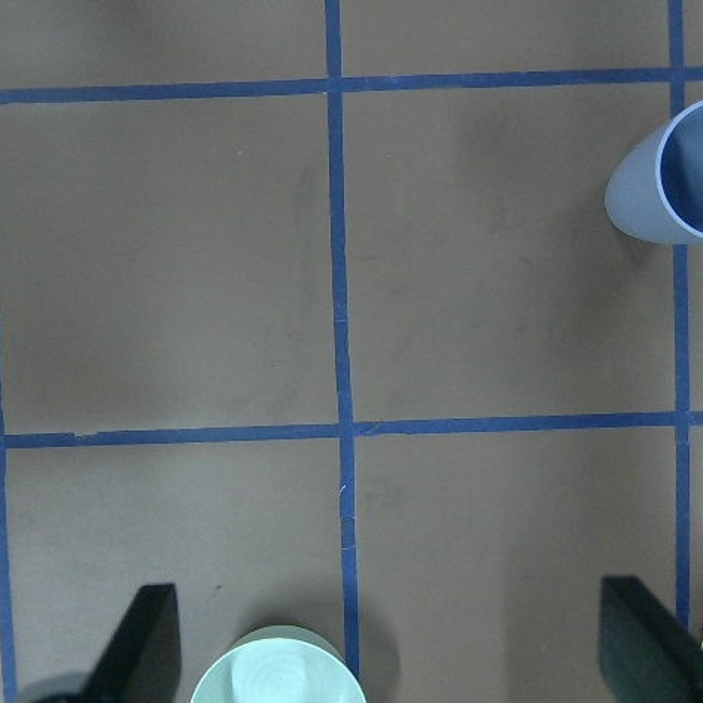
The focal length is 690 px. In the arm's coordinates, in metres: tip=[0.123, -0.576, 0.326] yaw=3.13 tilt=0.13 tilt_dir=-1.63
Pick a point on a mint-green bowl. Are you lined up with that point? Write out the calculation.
Mint-green bowl: pixel (279, 670)
Where the gripper would land: (350, 435)
Error right in the image ~ -0.055 m
Error up in the image ~ -0.168 m
Image right, in the arm's axes = (cos(yaw), sin(yaw)) = (cos(3.13), sin(3.13)) = (-1.000, 0.012)
Image up, in the arm's axes = (-sin(yaw), cos(yaw)) = (-0.012, -1.000)
Move = error right * image right + error up * image up = -0.055 * (-1.000, 0.012) + (-0.168) * (-0.012, -1.000) = (0.057, 0.167) m
Goal = tip + move = (0.123, -0.576) + (0.057, 0.167) = (0.180, -0.409) m
Length of the move = sqrt(0.057**2 + 0.167**2) = 0.176 m
Lined up (within 0.02 m)? 0.176 >= 0.02, so no
